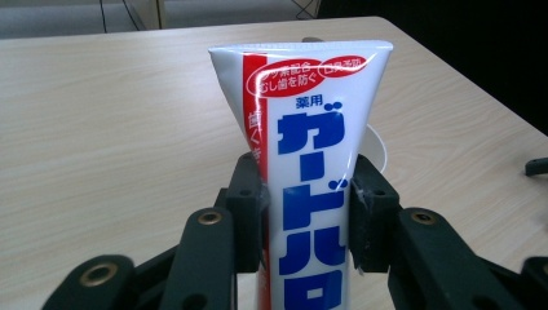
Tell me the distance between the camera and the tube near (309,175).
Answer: 8.4 cm.
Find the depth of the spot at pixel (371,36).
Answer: 55.1 cm.
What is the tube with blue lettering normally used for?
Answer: It holds toothpaste, which is used for brushing teeth.
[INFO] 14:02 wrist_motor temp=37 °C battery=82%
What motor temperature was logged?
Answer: The logged wrist motor temperature was 37 °C.
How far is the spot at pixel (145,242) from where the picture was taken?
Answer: 23.1 cm.
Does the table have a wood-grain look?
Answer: Yes, a light wood grain.
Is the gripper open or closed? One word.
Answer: Closed
